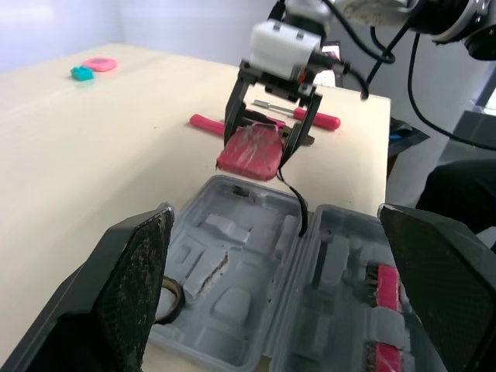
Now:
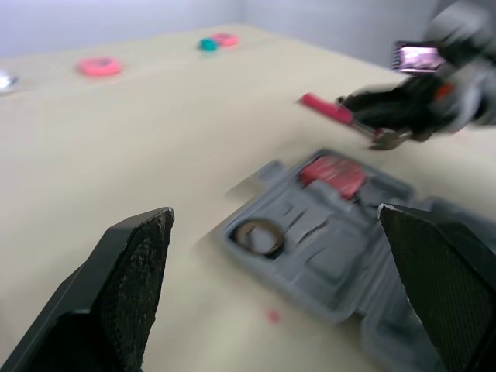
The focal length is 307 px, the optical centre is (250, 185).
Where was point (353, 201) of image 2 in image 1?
[250, 228]
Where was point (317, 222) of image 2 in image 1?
[216, 261]
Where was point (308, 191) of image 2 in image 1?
[205, 228]
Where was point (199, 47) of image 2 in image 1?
[72, 78]
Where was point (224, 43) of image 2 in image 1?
[100, 69]
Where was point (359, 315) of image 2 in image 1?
[269, 353]
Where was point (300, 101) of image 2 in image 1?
[189, 125]
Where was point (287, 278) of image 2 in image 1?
[191, 338]
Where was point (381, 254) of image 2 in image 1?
[280, 283]
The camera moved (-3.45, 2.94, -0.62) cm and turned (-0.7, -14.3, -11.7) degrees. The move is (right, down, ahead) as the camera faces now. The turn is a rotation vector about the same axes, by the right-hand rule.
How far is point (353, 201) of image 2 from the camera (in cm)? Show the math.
Match in image 1: (250, 228)
Lens distortion: small
With the camera's turn undone = (250, 228) rotated by (0.7, 14.3, 11.7) degrees = (319, 232)
Parallax in x = 319 - 353 = -34 px
Pixels from centre = 319 - 250 = 69 px
Depth = (focal length * move right - pixels from centre * move ahead) / parallax = (307 * (-3.45) - 69 * (-0.62)) / (-34) = (-1059.15 - (-42.78)) / (-34) = -1016.37 / (-34) = 29.9 cm
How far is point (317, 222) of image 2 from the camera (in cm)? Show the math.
Match in image 1: (216, 261)
Lens distortion: small
With the camera's turn undone = (216, 261) rotated by (0.7, 14.3, 11.7) degrees = (278, 256)
Parallax in x = 278 - 317 = -39 px
Pixels from centre = 278 - 250 = 28 px
Depth = (focal length * move right - pixels from centre * move ahead) / parallax = (307 * (-3.45) - 28 * (-0.62)) / (-39) = (-1059.15 - (-17.36)) / (-39) = -1041.79 / (-39) = 26.7 cm
